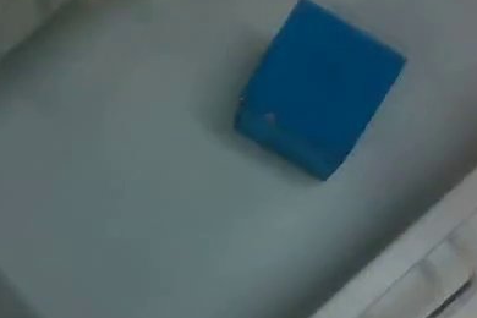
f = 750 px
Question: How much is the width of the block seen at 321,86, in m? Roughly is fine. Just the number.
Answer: 0.05

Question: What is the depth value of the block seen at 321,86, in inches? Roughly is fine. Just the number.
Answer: 12

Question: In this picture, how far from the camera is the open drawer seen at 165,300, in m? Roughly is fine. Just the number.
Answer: 0.34

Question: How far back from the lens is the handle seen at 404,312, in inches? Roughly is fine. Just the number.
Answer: 13

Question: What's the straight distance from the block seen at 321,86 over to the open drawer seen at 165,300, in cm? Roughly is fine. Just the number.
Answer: 12

